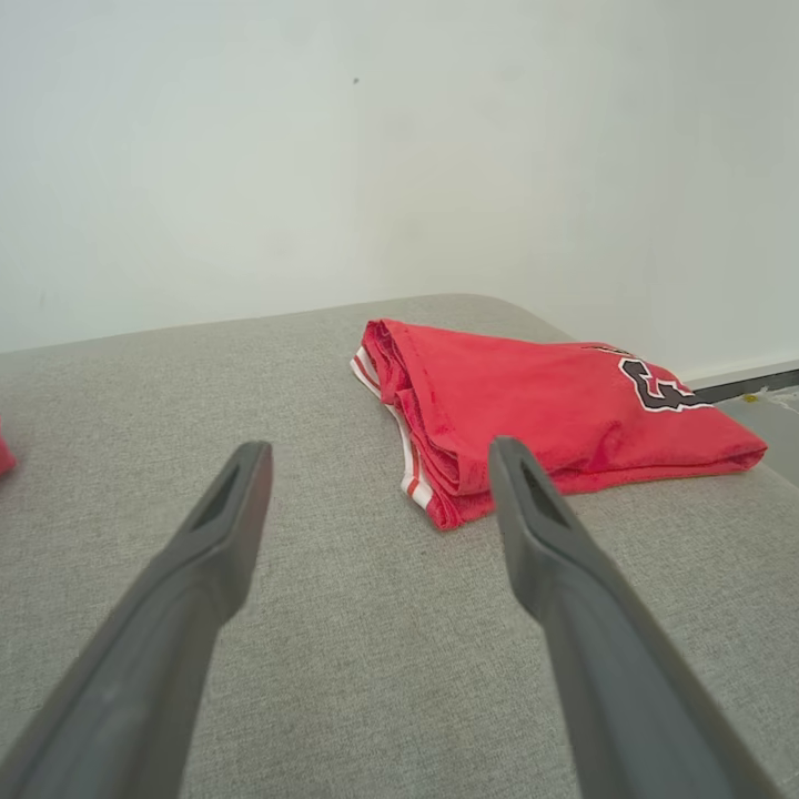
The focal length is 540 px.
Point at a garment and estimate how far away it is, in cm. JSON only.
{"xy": [603, 414], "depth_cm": 29.7}
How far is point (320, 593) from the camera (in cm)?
23.5
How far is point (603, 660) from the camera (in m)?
0.07
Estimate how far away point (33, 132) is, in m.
0.53
